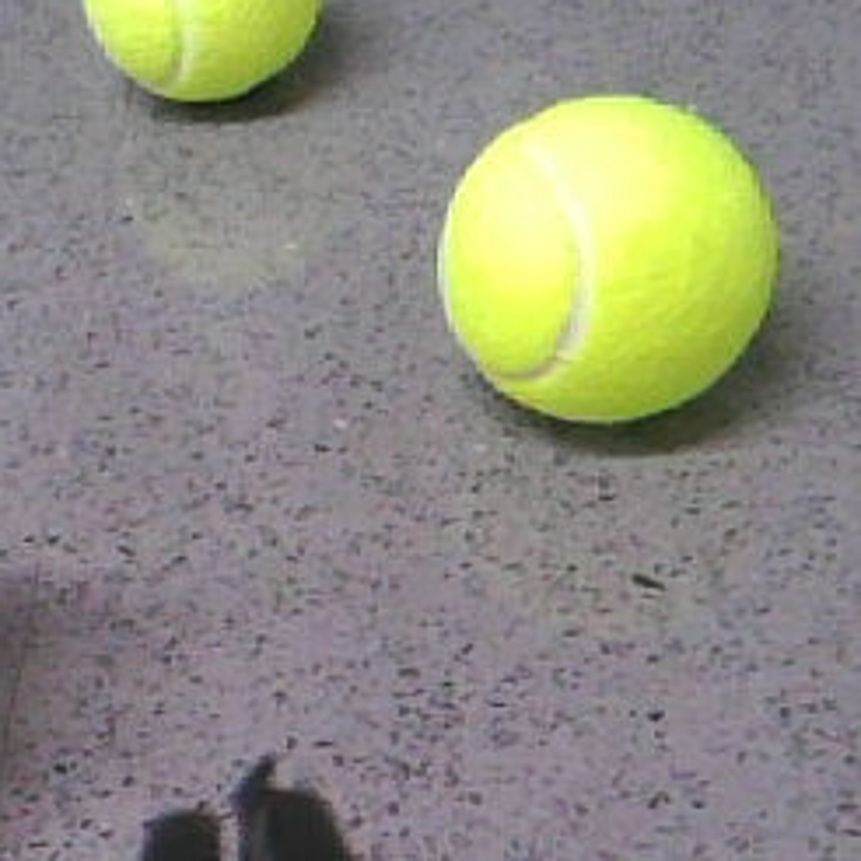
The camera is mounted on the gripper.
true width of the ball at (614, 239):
6.7 centimetres
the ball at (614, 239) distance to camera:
33.0 centimetres
